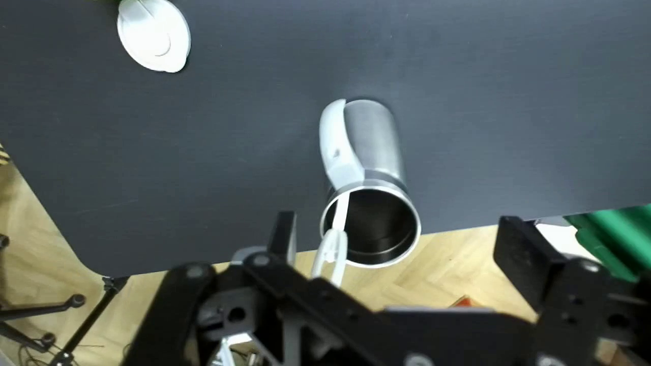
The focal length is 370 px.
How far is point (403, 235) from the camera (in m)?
0.328
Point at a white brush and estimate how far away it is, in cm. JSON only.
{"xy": [330, 249], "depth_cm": 28.9}
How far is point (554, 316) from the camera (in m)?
0.086
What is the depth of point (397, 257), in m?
0.321
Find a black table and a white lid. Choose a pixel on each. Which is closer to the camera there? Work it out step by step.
Black table: pixel (229, 127), depth: about 52.4 cm
White lid: pixel (155, 35), depth: about 45.6 cm
Compare the depths: 45.6 < 52.4
Answer: white lid
